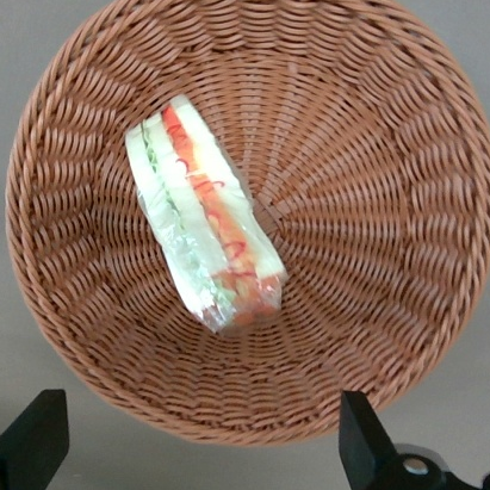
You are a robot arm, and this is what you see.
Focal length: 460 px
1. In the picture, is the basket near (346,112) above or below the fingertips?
above
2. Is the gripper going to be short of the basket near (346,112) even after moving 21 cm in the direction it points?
no
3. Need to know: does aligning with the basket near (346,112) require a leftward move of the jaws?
no
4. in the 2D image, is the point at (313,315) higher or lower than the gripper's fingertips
higher
